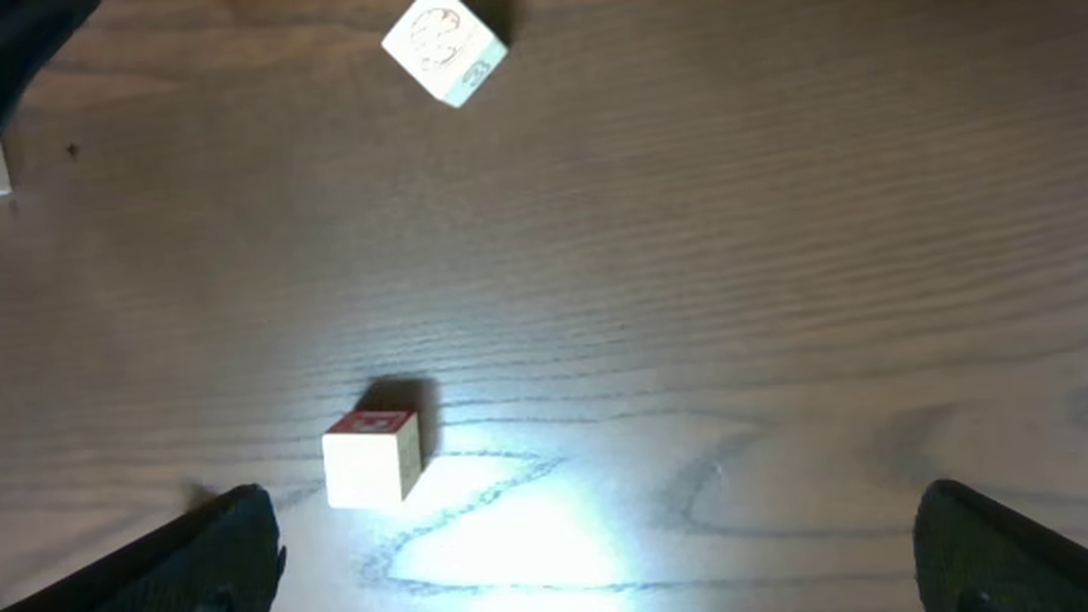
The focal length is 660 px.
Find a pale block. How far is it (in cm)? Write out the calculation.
Location: (373, 438)
Opposite edges: (371, 412), (371, 507)
Size in the image = 507 − 412 = 95 px
Actual size ≈ 3.8 cm
Distance = focal length × actual size ÷ size in the image = 660 × 3.8 ÷ 95 = 26.4 cm
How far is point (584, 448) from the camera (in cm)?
28.2
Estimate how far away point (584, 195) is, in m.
0.27
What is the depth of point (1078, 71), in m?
0.25
